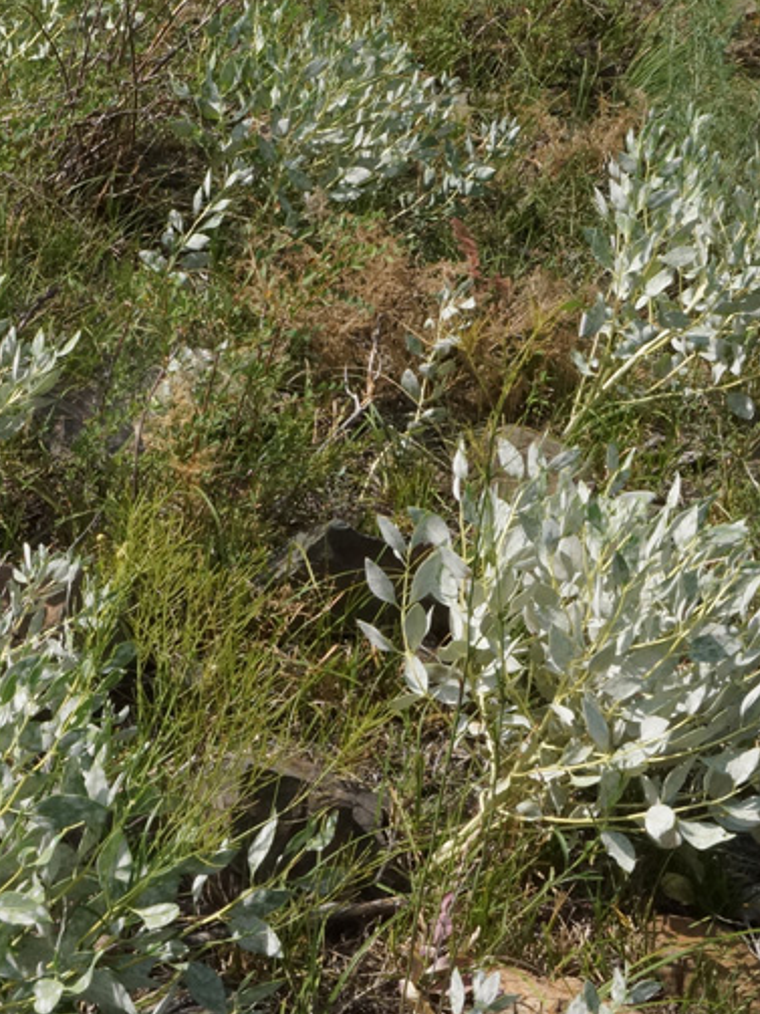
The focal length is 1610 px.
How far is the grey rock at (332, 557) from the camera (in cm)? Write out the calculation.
Edges: (269, 579), (381, 538)
Real size ~ 26.6 cm
Apparent size = sqrt((381 - 269)**2 + (579 - 538)**2) = 119 px
Depth = focal length * real size / apparent size = 1610 * 26.6 / 119 = 359.9 cm
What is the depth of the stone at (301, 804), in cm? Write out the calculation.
Edges: (222, 873), (385, 814)
Real size ~ 31.8 cm
Apparent size = sqrt((385 - 222)**2 + (873 - 814)**2) = 173 px
Depth = focal length * real size / apparent size = 1610 * 31.8 / 173 = 295.9 cm
